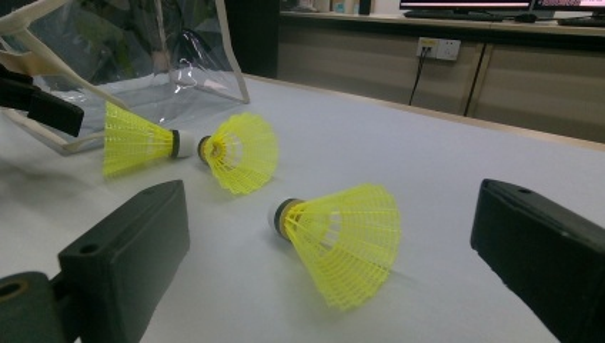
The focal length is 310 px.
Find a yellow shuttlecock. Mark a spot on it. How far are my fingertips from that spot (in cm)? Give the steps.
Where the fingertips would meet: pixel (326, 195), depth ≈ 11.2 cm
Yellow shuttlecock: pixel (341, 227), depth ≈ 19.8 cm
Ahead = object depth - fingertip depth = 19.8 - 11.2 = 8.6 cm
Right of the fingertips ≈ 1.7 cm
Down from the fingertips ≈ 2.7 cm
Total distance = √(ahead² + right² + down²) = √(8.6² + 1.7² + 2.7²) = 9.2 cm
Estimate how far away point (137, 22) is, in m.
0.348
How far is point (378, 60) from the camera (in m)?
1.556
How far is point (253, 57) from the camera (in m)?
1.291
